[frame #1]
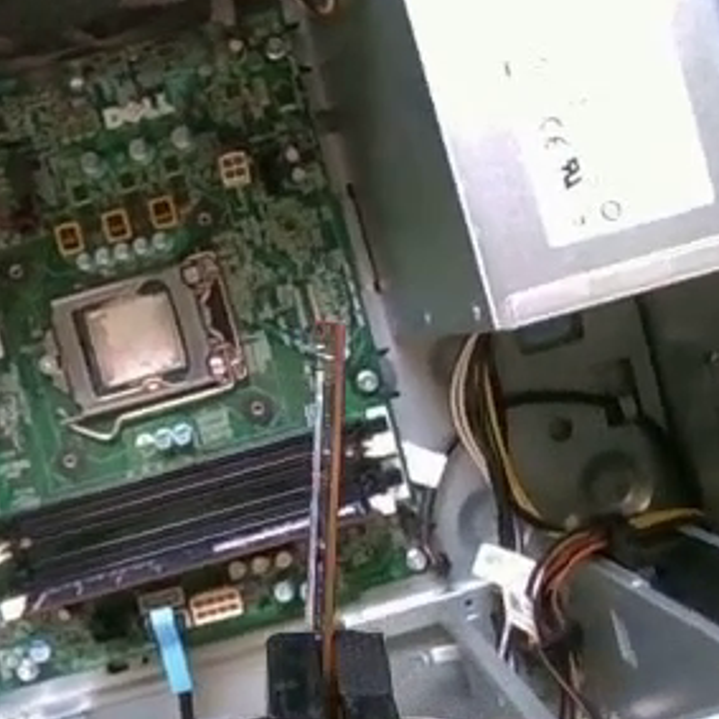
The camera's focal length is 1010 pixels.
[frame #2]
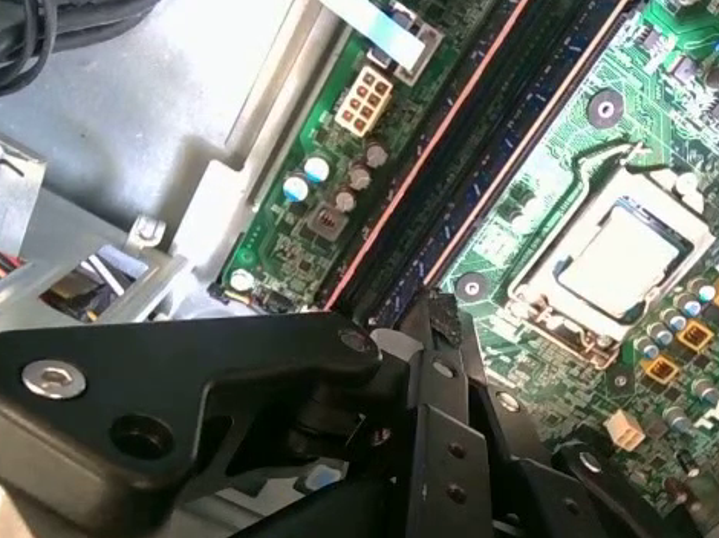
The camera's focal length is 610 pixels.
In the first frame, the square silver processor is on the left.
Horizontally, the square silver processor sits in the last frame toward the right.
